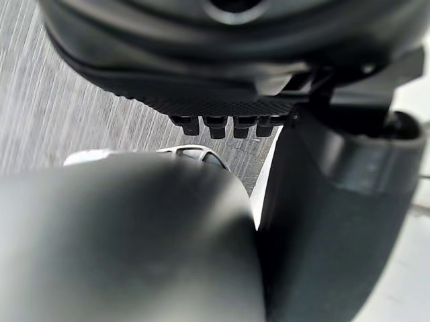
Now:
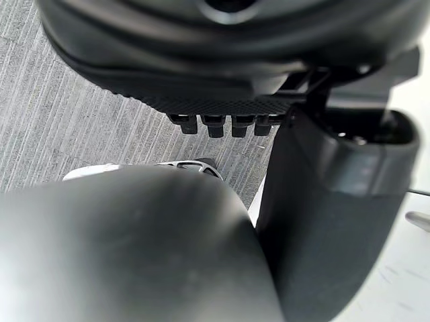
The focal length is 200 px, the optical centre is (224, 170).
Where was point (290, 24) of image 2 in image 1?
on the gripper
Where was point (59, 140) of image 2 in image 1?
[54, 145]
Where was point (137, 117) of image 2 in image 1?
[128, 118]
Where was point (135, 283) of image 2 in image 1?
out of view
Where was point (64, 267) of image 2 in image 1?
out of view
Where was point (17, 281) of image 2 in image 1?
out of view
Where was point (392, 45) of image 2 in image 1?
on the gripper
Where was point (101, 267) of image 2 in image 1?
out of view
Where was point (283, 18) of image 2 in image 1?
on the gripper
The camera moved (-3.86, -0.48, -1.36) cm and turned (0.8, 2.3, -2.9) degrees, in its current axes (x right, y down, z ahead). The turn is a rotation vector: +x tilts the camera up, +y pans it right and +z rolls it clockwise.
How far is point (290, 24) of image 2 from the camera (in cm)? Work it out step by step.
Match in image 1: it moves with the camera, so can't triangulate
Estimated depth ~ 4.2 cm
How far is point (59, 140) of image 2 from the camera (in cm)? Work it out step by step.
Match in image 1: (54, 145)
Lens distortion: small
With the camera's turn undone = (54, 145) rotated by (-0.8, -2.3, 2.9) degrees = (42, 138)
Parallax in x = 42 - 59 = -17 px
Pixels from centre = 42 - 224 = -182 px
Depth = (focal length * move right - pixels from centre * move ahead) / parallax = (200 * (-3.86) - (-182) * (-1.36)) / (-17) = (-772 - 247.52) / (-17) = -1019.52 / (-17) = 60.0 cm
